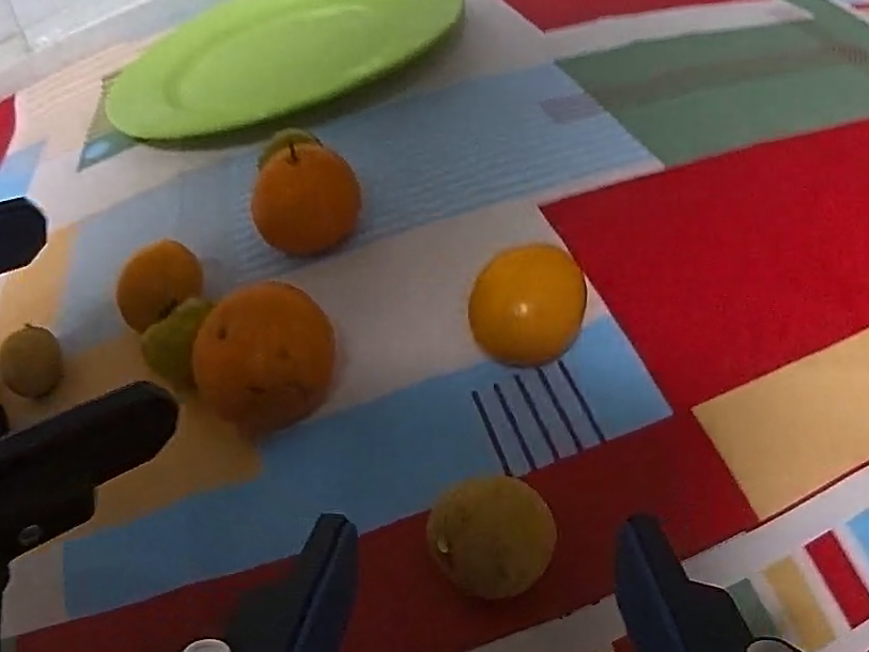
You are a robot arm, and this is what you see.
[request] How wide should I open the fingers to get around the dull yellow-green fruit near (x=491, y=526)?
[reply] Looks like 2.8 centimeters.
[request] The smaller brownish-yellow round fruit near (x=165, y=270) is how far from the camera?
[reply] Roughly 20.4 centimeters from the viewpoint.
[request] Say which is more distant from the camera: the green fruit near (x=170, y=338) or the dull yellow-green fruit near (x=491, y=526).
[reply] the green fruit
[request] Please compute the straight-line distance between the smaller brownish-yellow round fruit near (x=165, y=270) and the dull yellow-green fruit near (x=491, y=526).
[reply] Around 14.4 centimeters.
